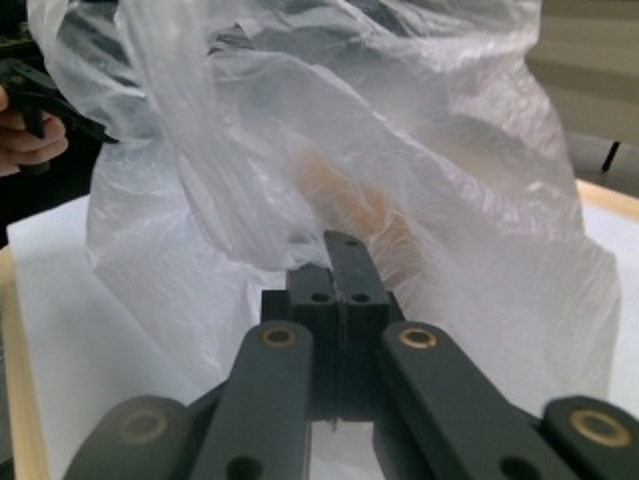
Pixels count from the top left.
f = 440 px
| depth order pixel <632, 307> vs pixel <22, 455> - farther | pixel <632, 307> |
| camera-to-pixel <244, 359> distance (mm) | 66 |
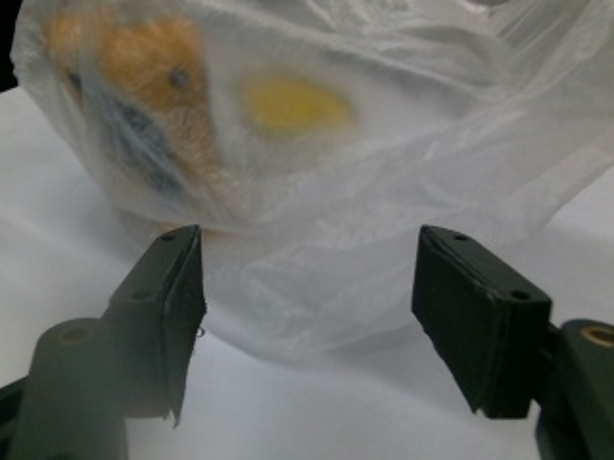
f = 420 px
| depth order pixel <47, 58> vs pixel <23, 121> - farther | pixel <23, 121> |
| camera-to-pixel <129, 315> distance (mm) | 68 |
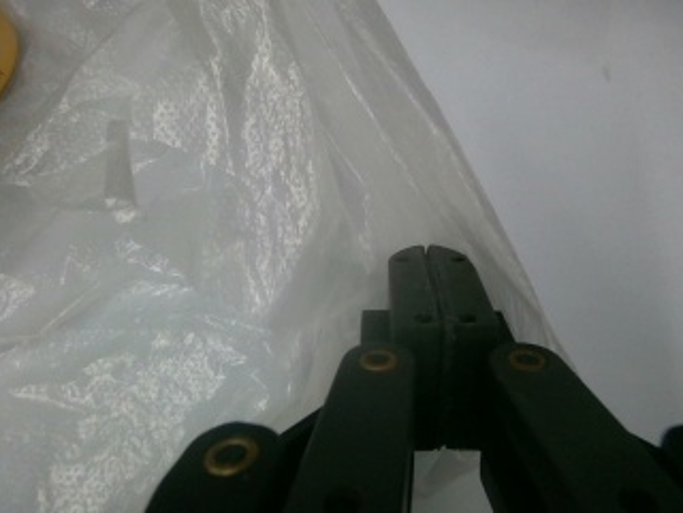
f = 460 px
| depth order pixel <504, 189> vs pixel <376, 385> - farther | pixel <504, 189> |
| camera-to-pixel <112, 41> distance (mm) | 148 |
